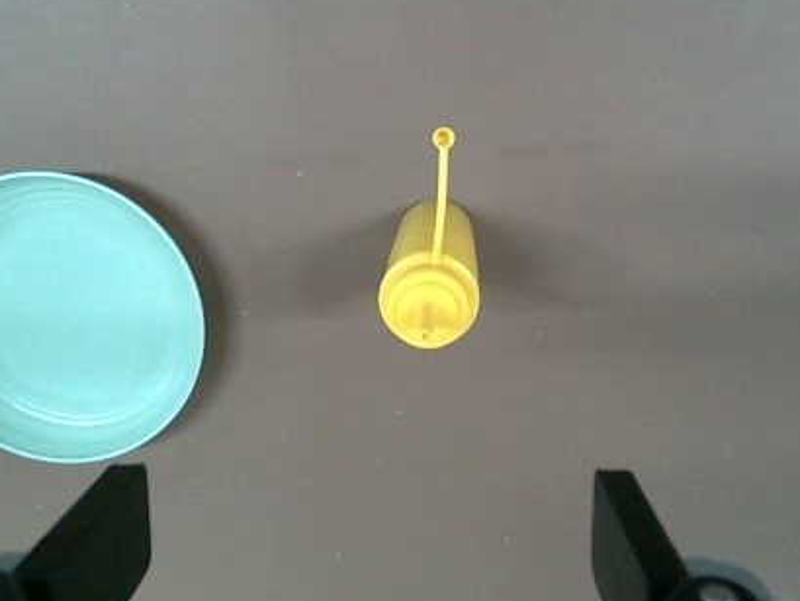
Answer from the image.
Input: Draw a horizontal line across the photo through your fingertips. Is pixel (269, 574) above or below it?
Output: Below
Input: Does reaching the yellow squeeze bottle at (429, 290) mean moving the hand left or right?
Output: Right
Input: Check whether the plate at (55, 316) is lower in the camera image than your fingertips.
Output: No
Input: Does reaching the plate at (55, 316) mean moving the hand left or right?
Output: Left
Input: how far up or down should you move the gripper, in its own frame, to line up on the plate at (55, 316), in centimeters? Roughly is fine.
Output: 5 cm down
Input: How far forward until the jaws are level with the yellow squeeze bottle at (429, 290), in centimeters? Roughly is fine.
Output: Approximately 18 cm
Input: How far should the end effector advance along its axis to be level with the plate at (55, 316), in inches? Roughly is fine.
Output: Approximately 14 in
